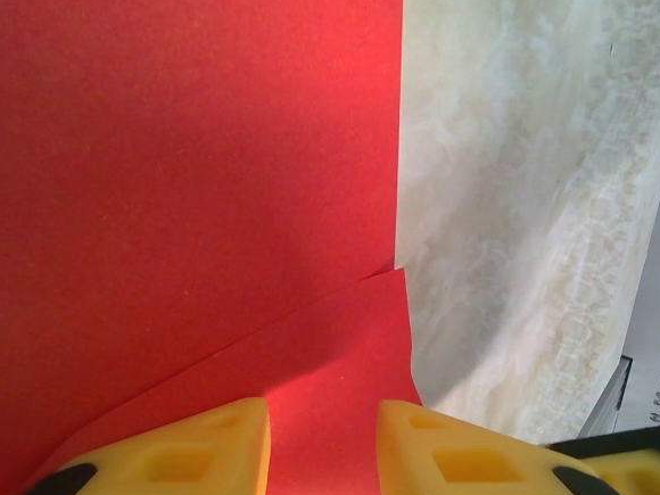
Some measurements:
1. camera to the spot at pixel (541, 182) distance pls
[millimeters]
186
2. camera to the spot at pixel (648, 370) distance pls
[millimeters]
583
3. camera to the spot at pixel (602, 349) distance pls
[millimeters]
407
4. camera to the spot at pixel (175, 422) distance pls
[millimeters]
77
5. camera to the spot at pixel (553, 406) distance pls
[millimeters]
313
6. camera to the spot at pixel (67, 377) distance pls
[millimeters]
62
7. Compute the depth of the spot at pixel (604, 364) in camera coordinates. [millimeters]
440
